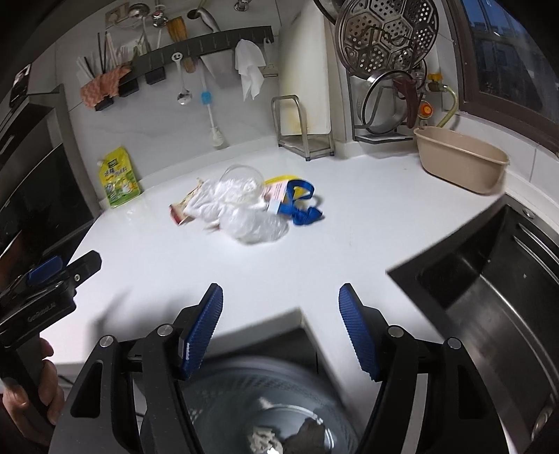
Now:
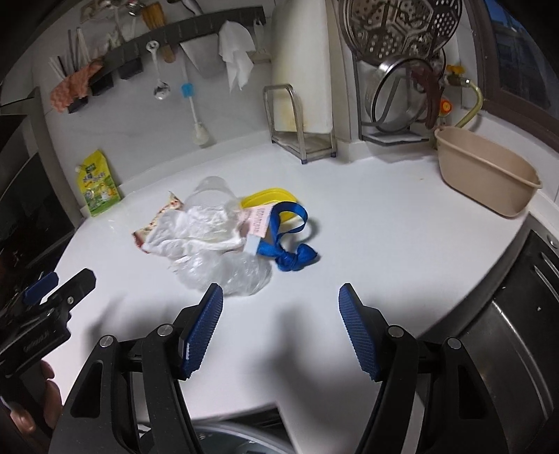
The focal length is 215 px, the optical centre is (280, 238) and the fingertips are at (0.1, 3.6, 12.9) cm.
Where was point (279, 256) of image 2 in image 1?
[295, 213]
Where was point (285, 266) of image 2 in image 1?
[299, 220]
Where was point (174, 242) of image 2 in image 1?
[212, 205]
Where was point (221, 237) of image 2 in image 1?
[249, 202]
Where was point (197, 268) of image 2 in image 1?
[236, 216]
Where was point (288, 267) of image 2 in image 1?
[301, 221]
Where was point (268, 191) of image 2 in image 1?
[281, 176]
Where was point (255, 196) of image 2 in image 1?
[271, 179]
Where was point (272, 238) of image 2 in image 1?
[289, 202]
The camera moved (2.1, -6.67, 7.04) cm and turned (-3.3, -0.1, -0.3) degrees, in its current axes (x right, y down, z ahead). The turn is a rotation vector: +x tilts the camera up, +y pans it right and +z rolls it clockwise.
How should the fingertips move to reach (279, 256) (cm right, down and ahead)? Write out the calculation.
Same point in image 1: (295, 213)
Lens distortion: small
With the camera's turn undone = (295, 213) rotated by (3.3, 0.1, 0.3) degrees = (296, 200)
Shift in y = 200 − 256 = -56 px
Pixels from centre = 200 − 238 = -38 px
Depth = (focal length × move down − pixels from centre × move ahead) / shift = (215 × (-6.67) − (-38) × 7.04) / (-56) = (-1434.05 − (-267.52)) / (-56) = -1166.53 / (-56) = 20.8 cm
Right of the camera = (x − centre x) × depth / focal length = (279 − 280) × 20.8 / 215 = -0.1 cm
Down from the camera = (y − centre y) × depth / focal length = (256 − 238) × 20.8 / 215 = 1.7 cm
Offset = (right, down, depth) − fingertips = (-0.1, 1.7, 20.8) − (0.1, 3.6, 12.9) = (-0.2, -1.9, 7.9) cm
Between the fingers? no
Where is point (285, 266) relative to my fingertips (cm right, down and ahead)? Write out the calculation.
Same point in image 1: (299, 220)
Lens distortion: small
With the camera's turn undone = (299, 220) rotated by (3.3, 0.1, 0.3) degrees = (300, 208)
Shift in y = 208 − 266 = -58 px
Pixels from centre = 208 − 238 = -30 px
Depth = (focal length × move down − pixels from centre × move ahead) / shift = (215 × (-6.67) − (-30) × 7.04) / (-58) = (-1434.05 − (-211.2)) / (-58) = -1222.85 / (-58) = 21.1 cm
Right of the camera = (x − centre x) × depth / focal length = (285 − 280) × 21.1 / 215 = 0.5 cm
Down from the camera = (y − centre y) × depth / focal length = (266 − 238) × 21.1 / 215 = 2.7 cm
Offset = (right, down, depth) − fingertips = (0.5, 2.7, 21.1) − (0.1, 3.6, 12.9) = (0.4, -0.9, 8.2) cm
Between the fingers? no
